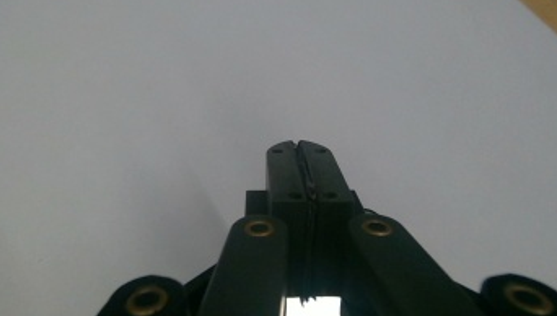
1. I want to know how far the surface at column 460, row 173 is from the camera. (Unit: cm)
17.8 centimetres
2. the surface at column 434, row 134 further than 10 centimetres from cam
yes
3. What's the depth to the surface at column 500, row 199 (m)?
0.176 metres
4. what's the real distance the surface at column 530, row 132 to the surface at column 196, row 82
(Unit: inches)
7.3 inches
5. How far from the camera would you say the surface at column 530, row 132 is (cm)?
20.3 centimetres
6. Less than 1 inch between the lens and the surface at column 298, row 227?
no
